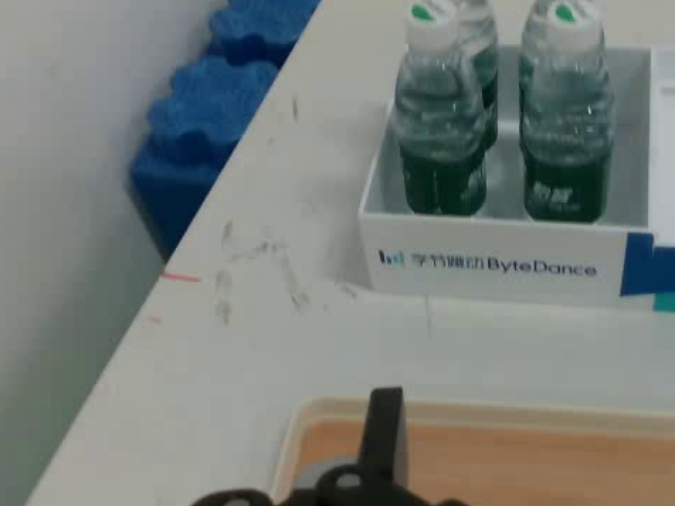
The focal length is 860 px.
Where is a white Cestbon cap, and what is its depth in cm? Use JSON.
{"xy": [576, 20], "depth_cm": 49.7}
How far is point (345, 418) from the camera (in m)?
0.560
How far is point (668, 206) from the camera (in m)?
0.561
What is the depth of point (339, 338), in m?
0.607
